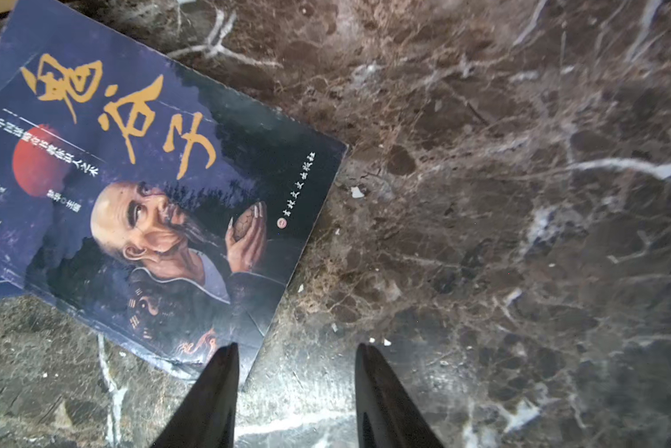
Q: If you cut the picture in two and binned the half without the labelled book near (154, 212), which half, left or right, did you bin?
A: right
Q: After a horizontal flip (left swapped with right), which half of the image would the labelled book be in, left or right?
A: right
